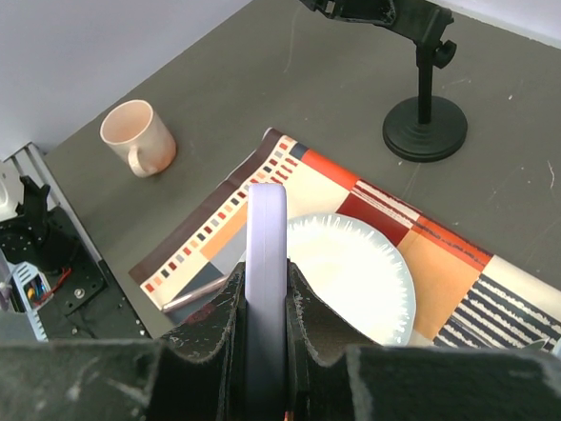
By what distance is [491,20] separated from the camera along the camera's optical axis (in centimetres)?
61.4

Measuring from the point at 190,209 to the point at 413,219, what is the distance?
317 millimetres

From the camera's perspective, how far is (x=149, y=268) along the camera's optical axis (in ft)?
1.72

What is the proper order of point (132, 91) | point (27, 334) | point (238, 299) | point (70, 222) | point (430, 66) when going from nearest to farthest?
1. point (238, 299)
2. point (430, 66)
3. point (27, 334)
4. point (70, 222)
5. point (132, 91)

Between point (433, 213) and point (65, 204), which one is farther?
point (65, 204)

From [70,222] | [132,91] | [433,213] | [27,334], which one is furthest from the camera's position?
[132,91]

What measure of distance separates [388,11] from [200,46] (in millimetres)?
499

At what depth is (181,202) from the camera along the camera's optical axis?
0.57m

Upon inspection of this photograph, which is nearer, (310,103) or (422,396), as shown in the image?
(422,396)

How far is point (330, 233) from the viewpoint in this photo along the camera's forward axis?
17.87 inches

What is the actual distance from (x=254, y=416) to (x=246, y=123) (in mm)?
567

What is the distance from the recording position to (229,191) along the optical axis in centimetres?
55.9

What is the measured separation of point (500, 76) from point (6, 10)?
774 mm

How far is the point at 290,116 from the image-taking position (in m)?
0.61

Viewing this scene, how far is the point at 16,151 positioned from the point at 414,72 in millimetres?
755

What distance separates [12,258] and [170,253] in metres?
0.20

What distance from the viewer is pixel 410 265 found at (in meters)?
0.44

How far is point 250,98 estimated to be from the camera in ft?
2.14

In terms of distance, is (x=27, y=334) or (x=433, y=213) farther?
(x=27, y=334)

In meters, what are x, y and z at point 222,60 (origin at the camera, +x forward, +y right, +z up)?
(0.727, -0.113, 0.290)

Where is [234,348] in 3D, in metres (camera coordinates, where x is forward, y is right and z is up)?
(0.071, -0.009, -0.026)

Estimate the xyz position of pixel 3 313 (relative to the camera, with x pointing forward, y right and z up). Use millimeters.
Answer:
(543, -412, -153)

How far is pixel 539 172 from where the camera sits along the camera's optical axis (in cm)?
46.2
